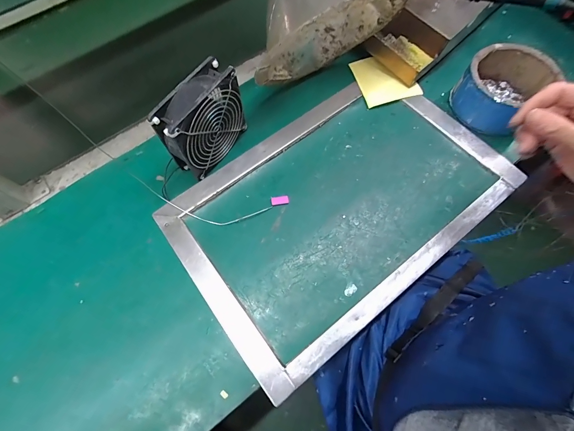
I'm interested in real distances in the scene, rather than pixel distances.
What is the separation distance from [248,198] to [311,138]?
0.463ft

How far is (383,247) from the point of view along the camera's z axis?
37.9 centimetres

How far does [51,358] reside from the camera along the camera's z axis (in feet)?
1.11

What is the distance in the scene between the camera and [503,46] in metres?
0.42

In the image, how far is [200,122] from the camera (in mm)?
348

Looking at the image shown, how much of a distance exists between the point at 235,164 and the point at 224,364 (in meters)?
0.27

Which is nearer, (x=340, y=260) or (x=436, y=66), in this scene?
(x=340, y=260)

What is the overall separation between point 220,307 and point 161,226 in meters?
0.14

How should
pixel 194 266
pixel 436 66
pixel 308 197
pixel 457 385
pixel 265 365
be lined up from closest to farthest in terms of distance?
pixel 457 385
pixel 265 365
pixel 194 266
pixel 308 197
pixel 436 66

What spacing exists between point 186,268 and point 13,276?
236mm

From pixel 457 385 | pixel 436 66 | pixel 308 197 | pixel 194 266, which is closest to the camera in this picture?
pixel 457 385

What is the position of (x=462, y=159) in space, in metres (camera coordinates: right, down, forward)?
(0.267, -0.085, 0.425)

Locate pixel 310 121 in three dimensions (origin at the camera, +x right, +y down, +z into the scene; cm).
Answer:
(3.8, -15.5, 45.9)

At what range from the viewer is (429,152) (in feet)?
1.42

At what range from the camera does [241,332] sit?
34.0cm

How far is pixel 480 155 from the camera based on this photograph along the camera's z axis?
423mm

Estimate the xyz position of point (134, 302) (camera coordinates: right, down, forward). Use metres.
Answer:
(-0.199, 0.113, 0.363)

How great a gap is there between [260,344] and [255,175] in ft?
0.77

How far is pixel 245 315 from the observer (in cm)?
34.7

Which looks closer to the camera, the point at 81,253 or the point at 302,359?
the point at 302,359

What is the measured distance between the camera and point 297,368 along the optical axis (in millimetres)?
323

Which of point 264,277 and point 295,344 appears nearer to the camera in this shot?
point 295,344

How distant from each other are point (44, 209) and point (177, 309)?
0.866ft
